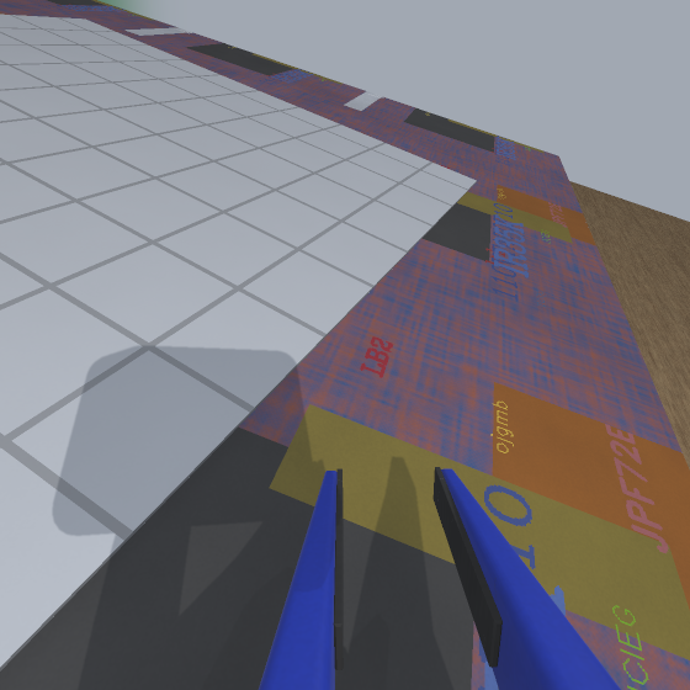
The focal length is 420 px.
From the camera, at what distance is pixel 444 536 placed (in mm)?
110

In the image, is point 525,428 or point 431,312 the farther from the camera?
point 431,312

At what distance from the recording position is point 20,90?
10.07 inches

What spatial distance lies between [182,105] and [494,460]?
1.050 ft

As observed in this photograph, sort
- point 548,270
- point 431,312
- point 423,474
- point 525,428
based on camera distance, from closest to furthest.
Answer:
point 423,474 → point 525,428 → point 431,312 → point 548,270

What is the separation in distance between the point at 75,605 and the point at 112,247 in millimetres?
128

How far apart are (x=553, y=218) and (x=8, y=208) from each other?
13.10 inches

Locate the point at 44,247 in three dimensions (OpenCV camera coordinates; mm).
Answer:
(-112, -37, 155)

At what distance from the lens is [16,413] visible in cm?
10.6

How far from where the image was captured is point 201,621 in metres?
0.09

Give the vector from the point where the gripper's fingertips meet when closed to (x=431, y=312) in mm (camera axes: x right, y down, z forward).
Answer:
(28, -48, 86)

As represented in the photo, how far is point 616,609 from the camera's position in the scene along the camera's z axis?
106 mm

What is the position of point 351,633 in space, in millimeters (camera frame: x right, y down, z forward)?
(1, 62, 89)

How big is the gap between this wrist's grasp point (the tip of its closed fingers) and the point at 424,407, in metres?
0.05

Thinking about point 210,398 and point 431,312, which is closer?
point 210,398

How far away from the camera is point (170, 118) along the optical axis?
27.9cm

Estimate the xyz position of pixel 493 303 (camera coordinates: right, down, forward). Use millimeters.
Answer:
(73, -20, 204)

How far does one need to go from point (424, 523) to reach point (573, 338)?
133mm

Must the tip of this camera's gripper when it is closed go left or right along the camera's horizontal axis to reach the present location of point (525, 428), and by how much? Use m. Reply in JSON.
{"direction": "right", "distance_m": 0.053}

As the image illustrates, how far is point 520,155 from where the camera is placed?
0.44 m

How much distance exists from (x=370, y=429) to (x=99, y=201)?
0.16m

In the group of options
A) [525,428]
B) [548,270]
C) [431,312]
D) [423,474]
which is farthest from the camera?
[548,270]

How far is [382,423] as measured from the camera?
13.3cm

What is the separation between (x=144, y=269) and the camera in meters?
0.16

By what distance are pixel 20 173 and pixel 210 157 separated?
0.10 metres
